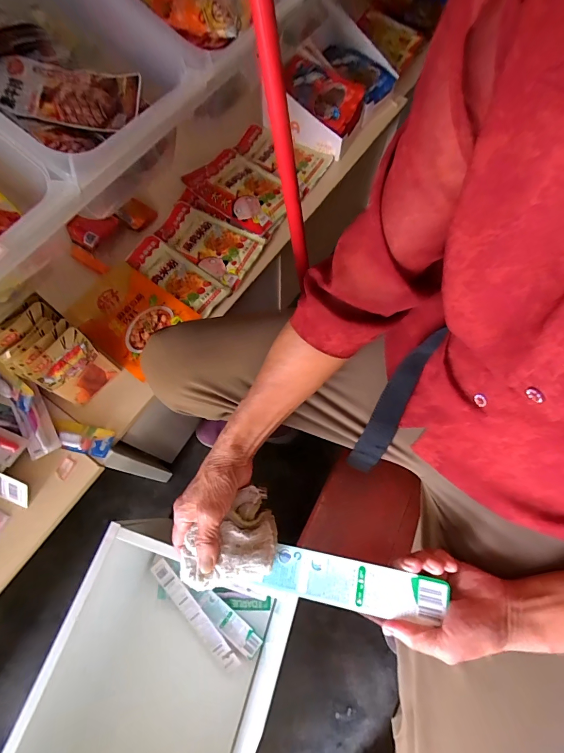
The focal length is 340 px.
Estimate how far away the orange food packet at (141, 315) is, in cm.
58.2
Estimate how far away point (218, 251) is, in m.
0.643
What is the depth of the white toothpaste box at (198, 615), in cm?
65.9
